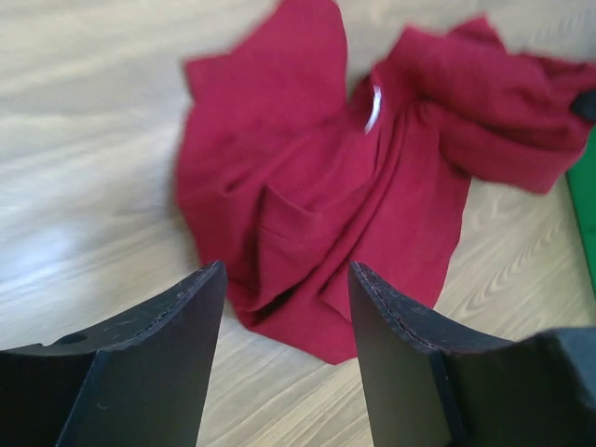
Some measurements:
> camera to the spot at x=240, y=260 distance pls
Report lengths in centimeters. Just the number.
21
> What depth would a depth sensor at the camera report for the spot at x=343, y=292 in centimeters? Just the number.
23
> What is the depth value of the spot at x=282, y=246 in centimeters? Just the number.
21
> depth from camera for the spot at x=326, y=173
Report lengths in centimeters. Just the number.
23
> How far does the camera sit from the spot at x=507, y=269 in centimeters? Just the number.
38
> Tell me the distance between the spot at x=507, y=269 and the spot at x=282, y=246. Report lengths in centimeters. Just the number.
29
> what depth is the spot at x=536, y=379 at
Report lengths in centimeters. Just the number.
4
